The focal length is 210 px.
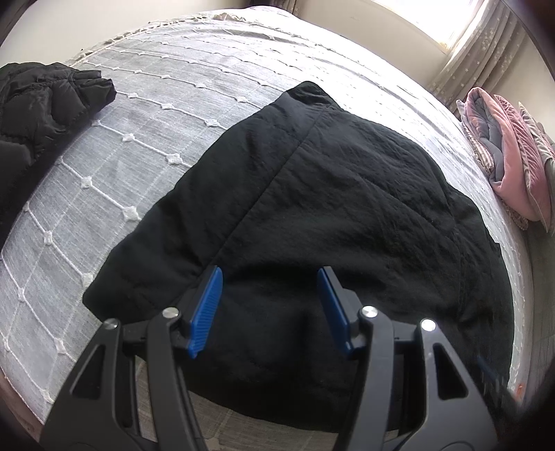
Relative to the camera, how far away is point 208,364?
10.6cm

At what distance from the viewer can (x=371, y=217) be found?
0.175 m

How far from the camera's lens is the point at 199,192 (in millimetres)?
153

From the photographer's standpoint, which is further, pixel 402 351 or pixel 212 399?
pixel 212 399

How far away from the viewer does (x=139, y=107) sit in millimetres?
213

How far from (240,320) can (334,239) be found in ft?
0.296

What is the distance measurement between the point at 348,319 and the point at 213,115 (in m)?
0.251

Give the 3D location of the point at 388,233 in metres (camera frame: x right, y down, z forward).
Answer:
(0.105, 0.009, 0.172)

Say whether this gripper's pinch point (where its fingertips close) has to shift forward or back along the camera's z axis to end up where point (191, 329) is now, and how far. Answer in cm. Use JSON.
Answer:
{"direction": "back", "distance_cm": 6.1}

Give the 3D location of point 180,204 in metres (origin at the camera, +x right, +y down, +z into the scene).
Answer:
(-0.064, -0.013, 0.145)

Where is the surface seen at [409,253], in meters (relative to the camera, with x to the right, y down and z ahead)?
(0.130, 0.028, 0.171)

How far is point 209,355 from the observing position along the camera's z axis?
0.109 metres

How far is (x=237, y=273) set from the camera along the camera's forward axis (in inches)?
5.38

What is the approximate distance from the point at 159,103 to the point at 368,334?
31.2 centimetres

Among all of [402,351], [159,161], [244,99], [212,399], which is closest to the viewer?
[402,351]

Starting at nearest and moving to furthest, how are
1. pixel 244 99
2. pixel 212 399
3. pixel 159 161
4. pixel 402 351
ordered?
pixel 402 351 < pixel 212 399 < pixel 159 161 < pixel 244 99

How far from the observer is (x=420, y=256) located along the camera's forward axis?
0.172 metres

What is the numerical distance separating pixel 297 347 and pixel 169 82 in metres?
0.363

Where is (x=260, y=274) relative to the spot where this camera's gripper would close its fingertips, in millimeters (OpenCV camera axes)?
(-7, -1, 9)

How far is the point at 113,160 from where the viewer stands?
0.569ft

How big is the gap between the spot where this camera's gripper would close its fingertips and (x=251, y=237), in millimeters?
34

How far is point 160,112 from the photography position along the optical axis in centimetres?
21.6

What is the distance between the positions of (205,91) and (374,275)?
0.303 metres

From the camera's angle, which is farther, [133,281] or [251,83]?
[251,83]

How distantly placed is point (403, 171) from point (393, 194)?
0.164ft

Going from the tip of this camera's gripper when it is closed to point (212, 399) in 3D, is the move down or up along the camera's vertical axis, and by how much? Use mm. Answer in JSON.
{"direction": "down", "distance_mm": 77}

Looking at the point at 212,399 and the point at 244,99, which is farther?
the point at 244,99
